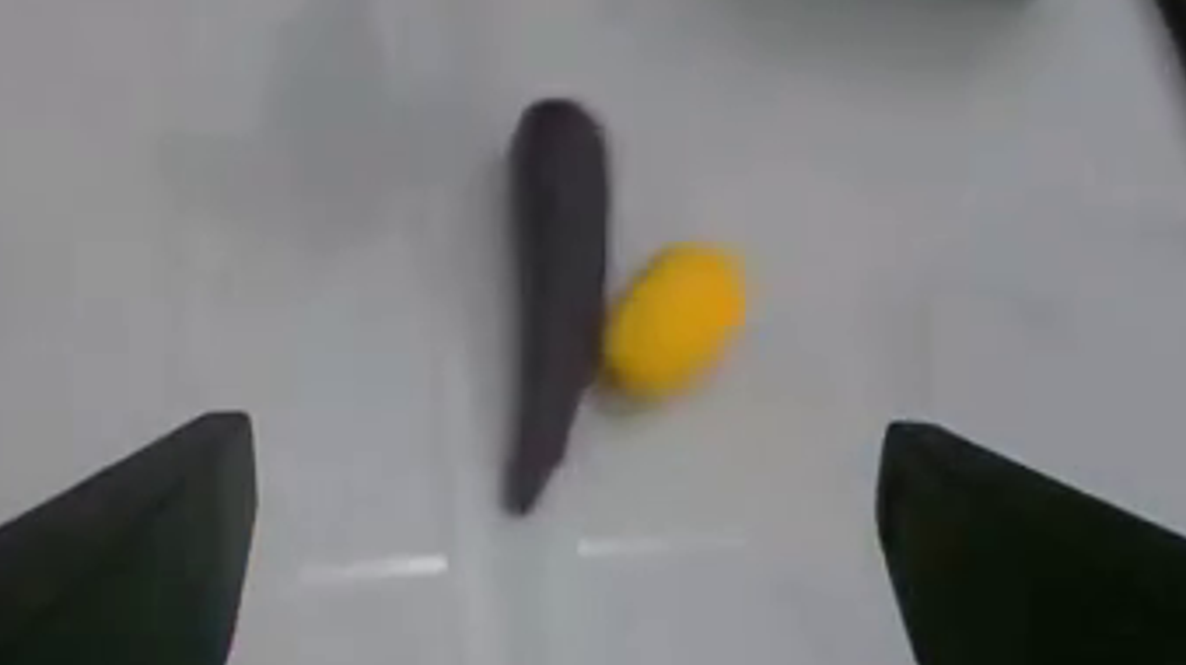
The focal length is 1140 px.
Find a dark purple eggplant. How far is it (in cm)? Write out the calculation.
Pixel: (561, 180)
Edge pixels: (555, 471), (563, 100)
Span in the image = sqrt((563 - 555)^2 + (471 - 100)^2) = 371 px
True span: about 14.5 cm
Distance from the camera = focal length * true span / span in the image = 1140 * 14.5 / 371 = 44.6 cm
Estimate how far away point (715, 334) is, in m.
0.424
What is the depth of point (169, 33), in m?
0.470
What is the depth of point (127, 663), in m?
0.075
